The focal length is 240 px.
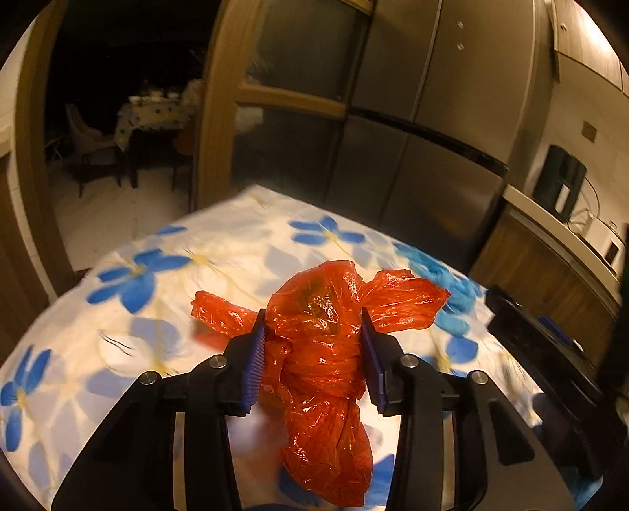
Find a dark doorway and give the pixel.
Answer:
(118, 118)

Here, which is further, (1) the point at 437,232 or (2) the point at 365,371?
(1) the point at 437,232

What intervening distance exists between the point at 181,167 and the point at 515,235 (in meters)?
2.40

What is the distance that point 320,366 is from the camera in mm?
87

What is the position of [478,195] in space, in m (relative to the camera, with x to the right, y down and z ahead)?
(0.495, -0.185, 0.587)

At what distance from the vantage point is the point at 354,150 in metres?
0.96

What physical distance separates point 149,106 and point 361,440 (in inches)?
85.58

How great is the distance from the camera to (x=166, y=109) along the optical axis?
1385 mm

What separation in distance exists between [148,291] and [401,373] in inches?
7.50

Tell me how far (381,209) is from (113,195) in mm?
2087

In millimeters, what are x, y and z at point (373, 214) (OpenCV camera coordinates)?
(242, -172, 949)

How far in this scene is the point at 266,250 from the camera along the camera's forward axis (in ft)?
0.84

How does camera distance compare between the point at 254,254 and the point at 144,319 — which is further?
the point at 254,254

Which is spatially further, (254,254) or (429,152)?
(429,152)

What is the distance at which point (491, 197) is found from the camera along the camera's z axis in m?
0.56

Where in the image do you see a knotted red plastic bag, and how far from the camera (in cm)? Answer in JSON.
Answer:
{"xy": [319, 338], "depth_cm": 9.2}

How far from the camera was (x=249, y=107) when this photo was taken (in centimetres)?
78.6

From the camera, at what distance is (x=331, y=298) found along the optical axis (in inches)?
4.08

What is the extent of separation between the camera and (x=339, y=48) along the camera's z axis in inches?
32.19

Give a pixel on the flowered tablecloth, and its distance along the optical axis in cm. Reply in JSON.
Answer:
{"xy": [157, 315], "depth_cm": 15.2}
